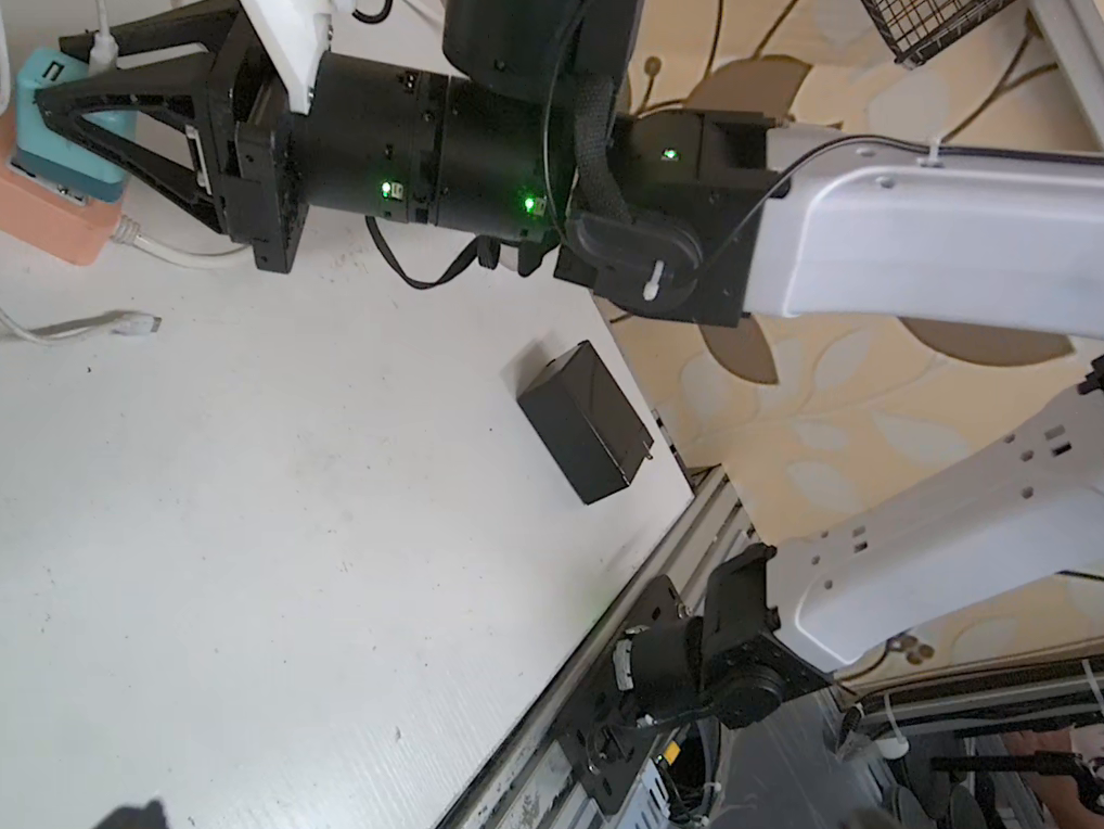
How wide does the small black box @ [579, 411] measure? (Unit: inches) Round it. roughly 3 in
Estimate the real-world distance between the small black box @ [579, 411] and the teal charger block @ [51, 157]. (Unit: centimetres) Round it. About 36 cm apart.
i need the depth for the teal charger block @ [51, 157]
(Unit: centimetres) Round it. About 32 cm from the camera.
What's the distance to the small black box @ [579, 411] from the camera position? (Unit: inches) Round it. Close to 22 in.
